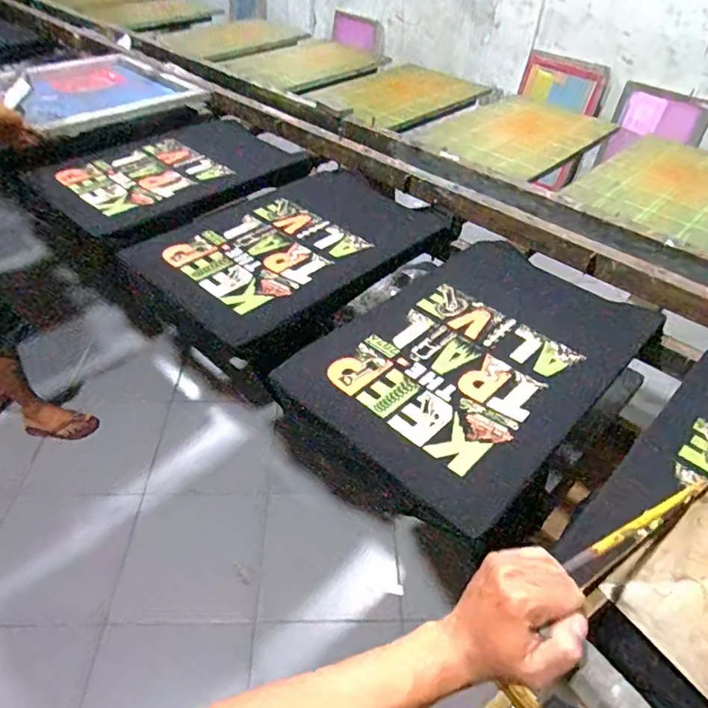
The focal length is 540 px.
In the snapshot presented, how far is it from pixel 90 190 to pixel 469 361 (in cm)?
100.2

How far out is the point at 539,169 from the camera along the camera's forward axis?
4.922 feet

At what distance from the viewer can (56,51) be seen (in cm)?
228.8

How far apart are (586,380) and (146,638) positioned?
1263 millimetres

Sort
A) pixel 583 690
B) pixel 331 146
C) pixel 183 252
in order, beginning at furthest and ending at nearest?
pixel 331 146
pixel 183 252
pixel 583 690

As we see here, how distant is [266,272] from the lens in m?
1.062

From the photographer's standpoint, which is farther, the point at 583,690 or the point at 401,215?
the point at 401,215

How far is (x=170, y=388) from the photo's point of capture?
2.110 meters

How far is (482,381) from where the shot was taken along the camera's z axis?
0.861 metres

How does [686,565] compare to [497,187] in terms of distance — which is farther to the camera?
[497,187]

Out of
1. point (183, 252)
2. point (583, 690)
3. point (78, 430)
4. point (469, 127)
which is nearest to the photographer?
point (583, 690)

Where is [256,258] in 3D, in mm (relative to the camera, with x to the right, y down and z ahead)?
(-201, -198, 1105)

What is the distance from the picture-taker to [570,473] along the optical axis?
74.9 centimetres

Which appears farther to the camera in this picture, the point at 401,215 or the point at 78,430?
the point at 78,430

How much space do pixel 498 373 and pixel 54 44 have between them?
243.7 cm

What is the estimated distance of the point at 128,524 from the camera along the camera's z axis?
1.726 m

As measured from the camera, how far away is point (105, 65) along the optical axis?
1782 mm

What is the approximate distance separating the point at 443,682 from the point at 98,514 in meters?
1.644

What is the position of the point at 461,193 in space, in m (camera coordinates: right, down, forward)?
(0.261, -0.393, 1.306)

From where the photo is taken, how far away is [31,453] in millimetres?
1906

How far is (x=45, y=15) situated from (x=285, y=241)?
73.10 inches

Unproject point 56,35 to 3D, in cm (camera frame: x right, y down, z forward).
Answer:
(-124.0, -132.7, 222.9)

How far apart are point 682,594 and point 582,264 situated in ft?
2.489
